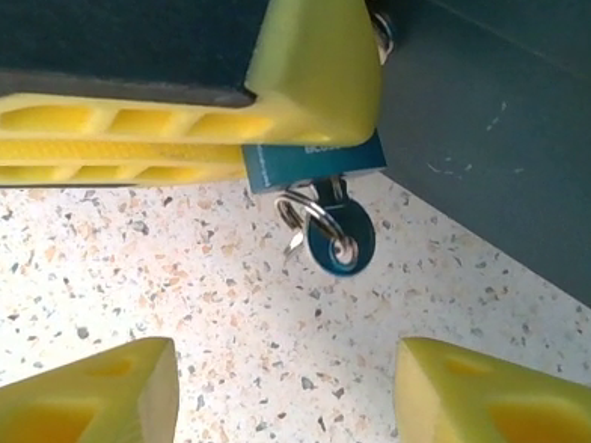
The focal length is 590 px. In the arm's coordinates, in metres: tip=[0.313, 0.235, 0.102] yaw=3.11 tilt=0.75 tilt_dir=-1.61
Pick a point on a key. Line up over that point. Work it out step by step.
Key: pixel (333, 232)
Spot straight below the gripper: (282, 345)
Gap right in the image ≈ 0.008 m
Gap up in the image ≈ 0.021 m
Image right, in the arm's axes = (cos(yaw), sin(yaw)) = (cos(3.11), sin(3.11)) = (-1.000, 0.032)
Image up, in the arm's axes = (-sin(yaw), cos(yaw)) = (-0.032, -1.000)
Move = gap right · image right + gap up · image up = 0.008 · (-1.000, 0.032) + 0.021 · (-0.032, -1.000) = (-0.009, -0.021) m
New position = tip + move = (0.313, 0.235) + (-0.009, -0.021) = (0.304, 0.214) m
Length of the move = √((-0.009)² + (-0.021)²) = 0.023 m
Already lined up (within 0.02 m)? 0.023 ≥ 0.02, so no
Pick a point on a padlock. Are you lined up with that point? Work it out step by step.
Padlock: pixel (299, 169)
Spot straight below the gripper: (282, 345)
Gap right in the image ≈ 0.003 m
Gap up in the image ≈ 0.030 m
Image right, in the arm's axes = (cos(yaw), sin(yaw)) = (cos(3.11), sin(3.11)) = (-1.000, 0.032)
Image up, in the arm's axes = (-sin(yaw), cos(yaw)) = (-0.032, -1.000)
Move = gap right · image right + gap up · image up = 0.003 · (-1.000, 0.032) + 0.030 · (-0.032, -1.000) = (-0.004, -0.030) m
New position = tip + move = (0.313, 0.235) + (-0.004, -0.030) = (0.309, 0.205) m
Length of the move = √((-0.004)² + (-0.030)²) = 0.030 m
Lined up (within 0.02 m)? 0.030 ≥ 0.02, so no
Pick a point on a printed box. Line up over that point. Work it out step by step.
Printed box: pixel (546, 127)
Spot straight below the gripper: (282, 345)
Gap right in the image ≈ 0.048 m
Gap up in the image ≈ 0.041 m
Image right, in the arm's axes = (cos(yaw), sin(yaw)) = (cos(3.11), sin(3.11)) = (-1.000, 0.032)
Image up, in the arm's axes = (-sin(yaw), cos(yaw)) = (-0.032, -1.000)
Move = gap right · image right + gap up · image up = 0.048 · (-1.000, 0.032) + 0.041 · (-0.032, -1.000) = (-0.049, -0.039) m
New position = tip + move = (0.313, 0.235) + (-0.049, -0.039) = (0.264, 0.196) m
Length of the move = √((-0.049)² + (-0.039)²) = 0.063 m
Already lined up (within 0.02 m)? 0.063 ≥ 0.02, so no
